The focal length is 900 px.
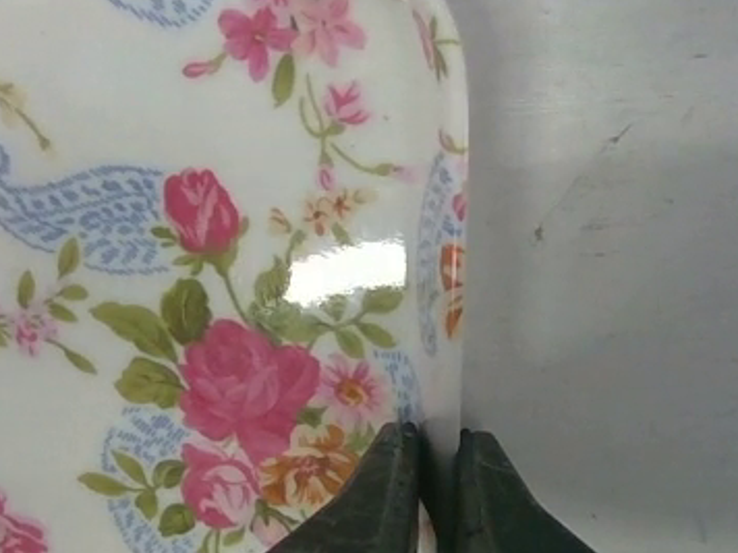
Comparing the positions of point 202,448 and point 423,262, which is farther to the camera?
point 202,448

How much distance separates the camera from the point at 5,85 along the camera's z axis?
0.146 meters

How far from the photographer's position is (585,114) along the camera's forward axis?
4.96 inches

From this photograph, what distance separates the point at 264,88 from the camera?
0.137 m

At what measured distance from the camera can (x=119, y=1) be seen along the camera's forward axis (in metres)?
0.137

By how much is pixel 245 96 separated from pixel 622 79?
5.5 centimetres

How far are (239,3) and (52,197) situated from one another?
0.150ft

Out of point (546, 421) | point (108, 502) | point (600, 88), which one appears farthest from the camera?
point (108, 502)

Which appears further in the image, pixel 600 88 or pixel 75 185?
pixel 75 185

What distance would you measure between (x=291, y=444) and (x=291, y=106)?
0.190ft

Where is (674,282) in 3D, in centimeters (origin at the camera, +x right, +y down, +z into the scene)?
(4.6, 0.1, 13.1)

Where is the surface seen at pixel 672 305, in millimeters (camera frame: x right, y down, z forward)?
(46, 4, 133)

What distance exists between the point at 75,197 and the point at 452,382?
0.222ft

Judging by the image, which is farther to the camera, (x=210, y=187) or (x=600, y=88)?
(x=210, y=187)

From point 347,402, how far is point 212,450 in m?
0.028

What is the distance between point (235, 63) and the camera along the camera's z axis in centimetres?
13.7

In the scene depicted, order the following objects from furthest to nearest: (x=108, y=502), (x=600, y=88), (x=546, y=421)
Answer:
1. (x=108, y=502)
2. (x=546, y=421)
3. (x=600, y=88)

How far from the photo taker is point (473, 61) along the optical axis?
0.127 m

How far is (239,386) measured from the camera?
0.156 m

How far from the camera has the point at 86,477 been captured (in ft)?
0.556

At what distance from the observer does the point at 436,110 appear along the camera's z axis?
0.430 feet

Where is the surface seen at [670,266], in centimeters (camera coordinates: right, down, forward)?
(4.5, -0.2, 13.1)
